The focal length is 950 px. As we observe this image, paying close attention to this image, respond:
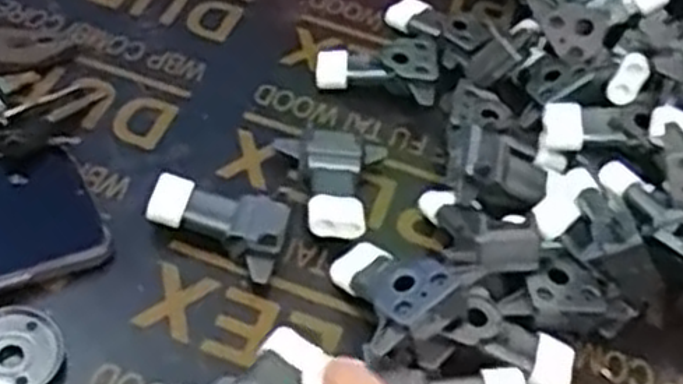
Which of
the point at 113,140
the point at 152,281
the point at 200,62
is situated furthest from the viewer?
the point at 200,62

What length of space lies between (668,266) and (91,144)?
0.290 metres

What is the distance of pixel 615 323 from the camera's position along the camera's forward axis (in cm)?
44.7

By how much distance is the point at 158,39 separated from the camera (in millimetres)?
543

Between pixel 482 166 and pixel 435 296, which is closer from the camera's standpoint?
pixel 435 296

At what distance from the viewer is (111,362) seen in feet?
1.333

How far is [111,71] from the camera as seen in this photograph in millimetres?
518

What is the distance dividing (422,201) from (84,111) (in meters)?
0.182

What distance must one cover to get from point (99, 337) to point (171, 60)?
18.5 cm

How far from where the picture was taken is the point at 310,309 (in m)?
0.441

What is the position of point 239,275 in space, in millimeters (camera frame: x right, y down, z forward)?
(-48, 39, 446)

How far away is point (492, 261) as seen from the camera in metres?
0.429

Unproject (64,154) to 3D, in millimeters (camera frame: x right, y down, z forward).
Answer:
(-139, -19, 464)

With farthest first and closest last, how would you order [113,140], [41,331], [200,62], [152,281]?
[200,62] → [113,140] → [152,281] → [41,331]

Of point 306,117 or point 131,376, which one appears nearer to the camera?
point 131,376

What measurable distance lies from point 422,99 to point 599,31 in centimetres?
10.8

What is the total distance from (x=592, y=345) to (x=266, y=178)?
0.573ft

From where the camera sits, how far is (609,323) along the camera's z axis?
1.459 ft

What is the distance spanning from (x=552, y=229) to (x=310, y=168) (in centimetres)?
12.0

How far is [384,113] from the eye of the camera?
530 mm

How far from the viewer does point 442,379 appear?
411mm

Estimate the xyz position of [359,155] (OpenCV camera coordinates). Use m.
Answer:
(0.009, -0.019, 0.486)
